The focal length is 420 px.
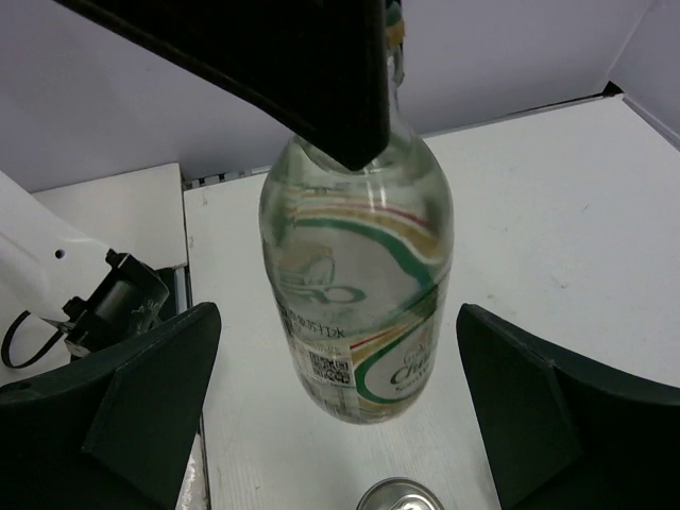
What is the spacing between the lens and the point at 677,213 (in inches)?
20.63

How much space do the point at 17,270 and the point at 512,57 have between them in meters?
0.671

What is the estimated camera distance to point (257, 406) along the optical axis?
0.407 metres

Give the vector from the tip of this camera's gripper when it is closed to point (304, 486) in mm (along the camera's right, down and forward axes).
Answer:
(-28, 184, 216)

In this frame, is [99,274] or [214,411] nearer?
[99,274]

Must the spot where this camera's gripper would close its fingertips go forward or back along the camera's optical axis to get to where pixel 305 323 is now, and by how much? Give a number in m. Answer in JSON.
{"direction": "back", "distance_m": 0.020}

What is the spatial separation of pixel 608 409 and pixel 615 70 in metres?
0.834

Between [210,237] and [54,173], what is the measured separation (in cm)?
25.0

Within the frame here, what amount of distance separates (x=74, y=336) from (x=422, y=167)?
31.7 cm

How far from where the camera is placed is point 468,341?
0.136 meters

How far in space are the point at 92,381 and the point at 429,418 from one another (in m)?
0.367

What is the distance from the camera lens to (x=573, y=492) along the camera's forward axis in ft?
0.245

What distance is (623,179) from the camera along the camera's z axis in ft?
1.844

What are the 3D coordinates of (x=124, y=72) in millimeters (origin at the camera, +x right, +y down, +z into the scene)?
(-252, -215, 493)

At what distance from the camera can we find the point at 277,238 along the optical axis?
120mm

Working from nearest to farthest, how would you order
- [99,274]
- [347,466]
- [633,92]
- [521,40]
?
[99,274]
[347,466]
[521,40]
[633,92]

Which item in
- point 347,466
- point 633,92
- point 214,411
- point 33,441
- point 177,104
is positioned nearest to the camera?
point 33,441

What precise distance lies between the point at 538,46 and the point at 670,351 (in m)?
0.460

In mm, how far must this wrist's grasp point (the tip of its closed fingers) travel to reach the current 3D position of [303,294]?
30

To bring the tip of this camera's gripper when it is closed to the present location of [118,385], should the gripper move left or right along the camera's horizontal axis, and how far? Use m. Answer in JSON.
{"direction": "left", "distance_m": 0.044}

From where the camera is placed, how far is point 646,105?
660 millimetres

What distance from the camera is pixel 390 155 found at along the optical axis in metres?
0.106

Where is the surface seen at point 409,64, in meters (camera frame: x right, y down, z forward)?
(0.103, -0.267, 0.588)

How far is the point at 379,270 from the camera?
0.114 meters

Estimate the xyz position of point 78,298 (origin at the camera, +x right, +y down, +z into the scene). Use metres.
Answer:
(-0.192, 0.033, 0.309)

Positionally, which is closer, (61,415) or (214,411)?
(61,415)

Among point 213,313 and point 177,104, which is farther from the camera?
point 177,104
